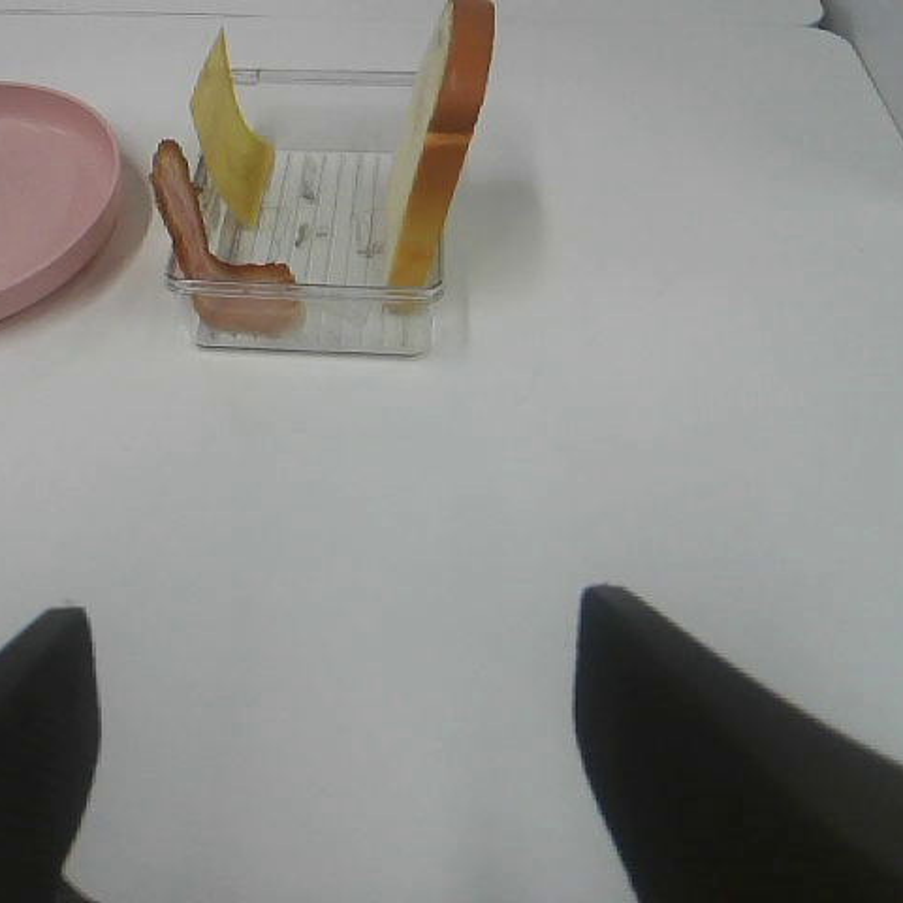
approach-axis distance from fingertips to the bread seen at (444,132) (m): 0.325
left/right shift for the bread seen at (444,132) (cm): right: 6.0
